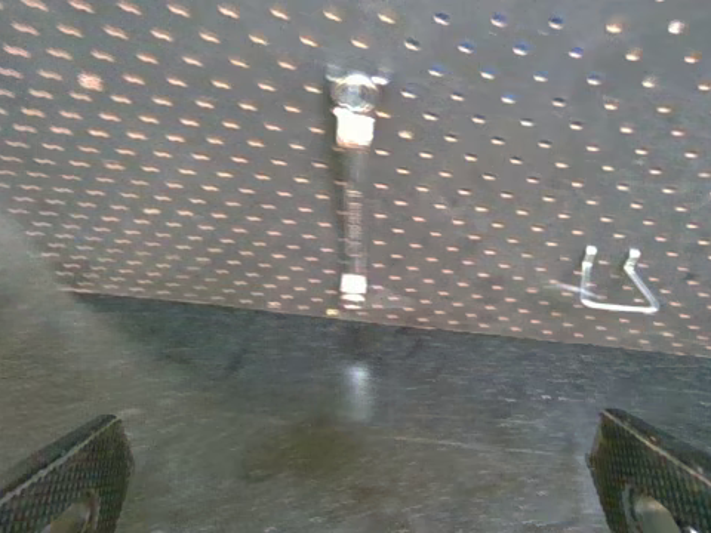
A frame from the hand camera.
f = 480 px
1. State the lateral offset of the pegboard located at x=611, y=125 with respect to the gripper tips. Measure in cm. Don't use digits.
Right by twelve centimetres
2. What's the gripper-frame vertical offset between the gripper's line and the pegboard located at x=611, y=125, in cm? Don't use digits.
Up by three centimetres
